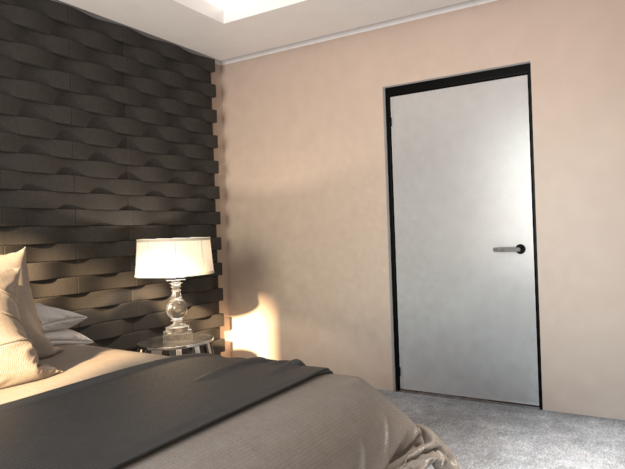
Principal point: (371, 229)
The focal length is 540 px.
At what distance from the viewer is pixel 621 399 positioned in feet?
9.89

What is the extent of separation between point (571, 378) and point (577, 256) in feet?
2.34

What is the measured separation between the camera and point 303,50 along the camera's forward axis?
13.1 ft

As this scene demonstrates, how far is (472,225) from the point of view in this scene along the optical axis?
346 centimetres

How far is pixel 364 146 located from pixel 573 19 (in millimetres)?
1526

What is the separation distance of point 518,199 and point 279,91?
2.00m

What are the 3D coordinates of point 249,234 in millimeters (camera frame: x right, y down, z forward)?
(-970, 45, 4282)

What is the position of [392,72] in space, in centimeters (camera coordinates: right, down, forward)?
(14, -107, 366)

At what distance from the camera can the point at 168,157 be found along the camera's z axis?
3.79 meters

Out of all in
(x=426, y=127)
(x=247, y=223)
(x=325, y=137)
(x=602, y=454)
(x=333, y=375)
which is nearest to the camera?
(x=333, y=375)

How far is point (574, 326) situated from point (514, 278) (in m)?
0.45

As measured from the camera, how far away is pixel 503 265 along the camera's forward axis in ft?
11.1

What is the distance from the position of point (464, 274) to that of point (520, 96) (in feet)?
3.83

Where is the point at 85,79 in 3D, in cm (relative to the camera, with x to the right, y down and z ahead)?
(-174, -91, 326)

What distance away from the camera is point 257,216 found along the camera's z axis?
4.24 m

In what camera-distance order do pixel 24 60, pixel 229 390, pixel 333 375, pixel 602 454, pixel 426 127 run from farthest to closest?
pixel 426 127, pixel 24 60, pixel 602 454, pixel 333 375, pixel 229 390

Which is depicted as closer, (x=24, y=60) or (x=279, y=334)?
(x=24, y=60)

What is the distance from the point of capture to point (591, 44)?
10.0ft

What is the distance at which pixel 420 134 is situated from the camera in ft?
11.9

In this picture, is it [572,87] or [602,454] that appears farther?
[572,87]

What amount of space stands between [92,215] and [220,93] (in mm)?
1590

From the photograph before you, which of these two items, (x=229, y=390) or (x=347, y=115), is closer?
(x=229, y=390)

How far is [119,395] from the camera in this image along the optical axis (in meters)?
1.64
